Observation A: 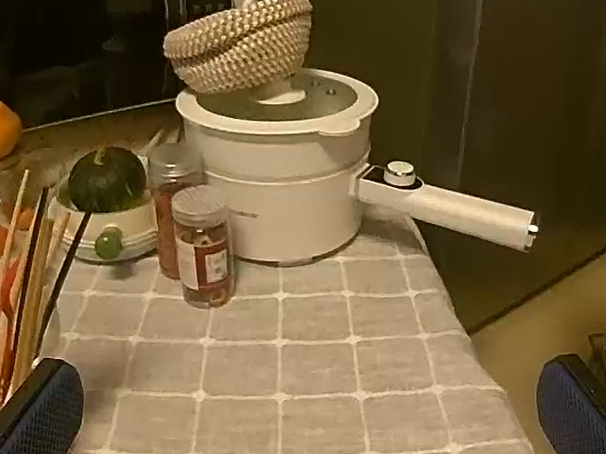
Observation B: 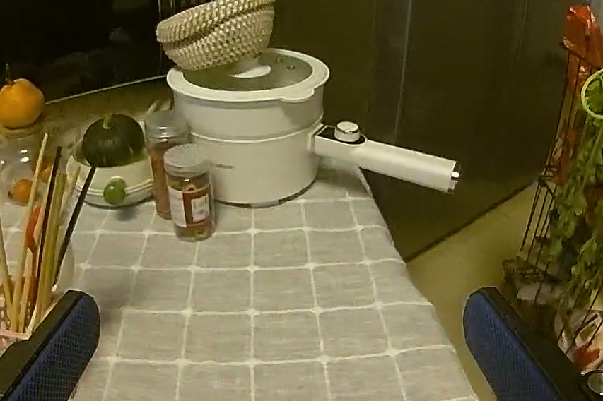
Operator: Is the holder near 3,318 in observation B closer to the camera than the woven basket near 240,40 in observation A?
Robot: Yes.
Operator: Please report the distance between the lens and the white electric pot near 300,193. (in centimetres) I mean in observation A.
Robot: 57.4 cm.
